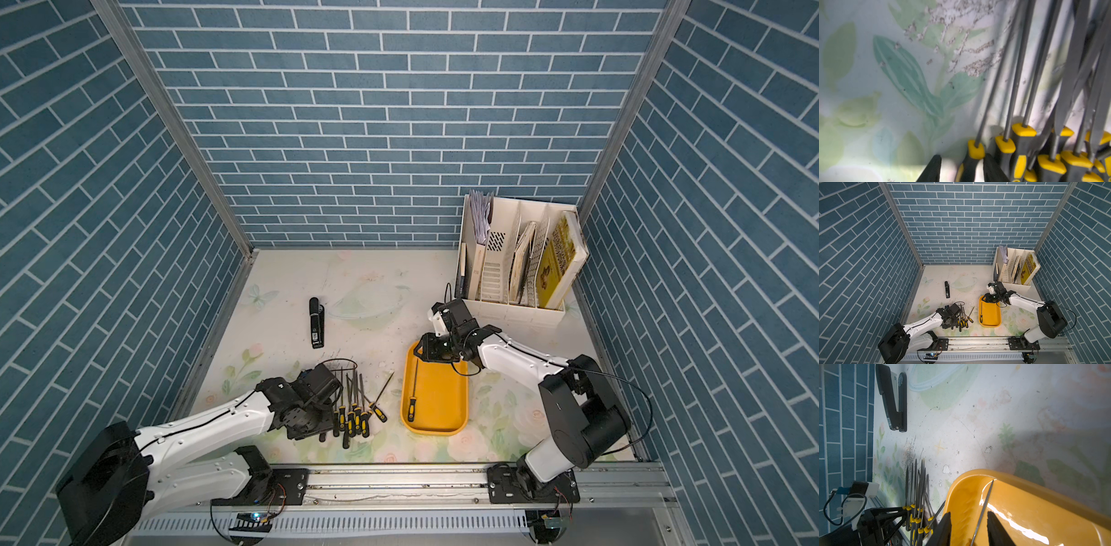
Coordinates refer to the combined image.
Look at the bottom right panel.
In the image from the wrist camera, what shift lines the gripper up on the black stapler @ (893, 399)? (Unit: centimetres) In the wrist camera view, aligning the jaws with the black stapler @ (893, 399) takes a move of 19.2 centimeters left and 9.7 centimeters up.
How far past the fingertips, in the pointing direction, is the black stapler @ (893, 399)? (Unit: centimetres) Ignoring sideways offset, the black stapler @ (893, 399) is ahead of the fingertips along the tool axis by 24.0 centimeters.
